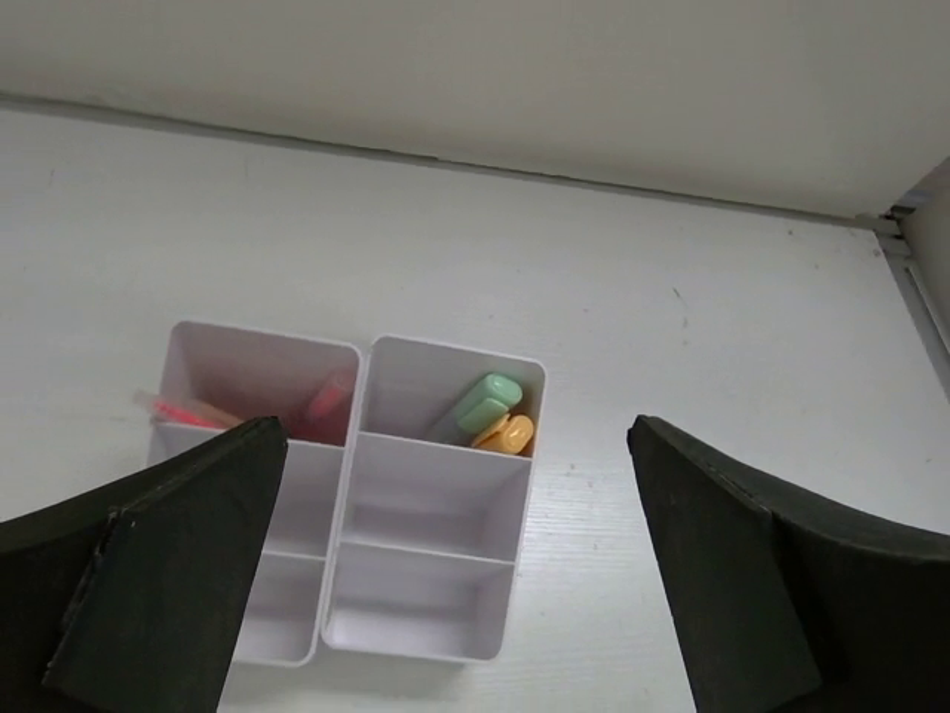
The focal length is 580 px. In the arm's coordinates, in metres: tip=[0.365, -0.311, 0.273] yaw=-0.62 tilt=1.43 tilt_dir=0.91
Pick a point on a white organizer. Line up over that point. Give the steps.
White organizer: at (361, 565)
Spot straight below the gripper: (387, 589)
Offset right in the picture ≈ -0.017 m
Offset up in the picture ≈ 0.007 m
Picture right, in the arm's axes = (cos(yaw), sin(yaw)) = (cos(-0.62), sin(-0.62)) = (0.814, -0.581)
Picture up, in the arm's axes = (-sin(yaw), cos(yaw)) = (0.581, 0.814)
Move = offset right · picture right + offset up · picture up = -0.017 · (0.814, -0.581) + 0.007 · (0.581, 0.814) = (-0.010, 0.016) m
Target = tip + move = (0.365, -0.311) + (-0.010, 0.016) = (0.355, -0.295) m
Length of the move = √((-0.010)² + 0.016²) = 0.019 m
Lined up before moving (within 0.02 m)? 0.019 < 0.02, so yes
